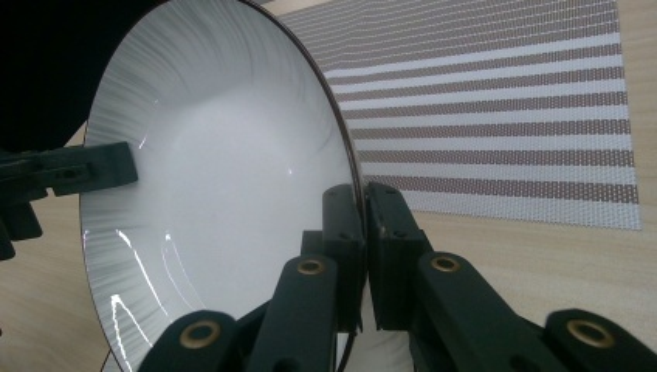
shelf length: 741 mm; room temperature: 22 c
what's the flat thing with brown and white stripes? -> it's a woven placemat.
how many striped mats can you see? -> there is one striped mat.
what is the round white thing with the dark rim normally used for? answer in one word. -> eating
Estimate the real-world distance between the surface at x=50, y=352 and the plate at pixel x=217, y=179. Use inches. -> 9.7
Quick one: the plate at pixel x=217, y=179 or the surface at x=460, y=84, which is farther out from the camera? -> surface at x=460, y=84
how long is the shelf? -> 741 mm
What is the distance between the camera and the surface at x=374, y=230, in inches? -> 3.3
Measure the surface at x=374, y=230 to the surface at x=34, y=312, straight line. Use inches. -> 15.4
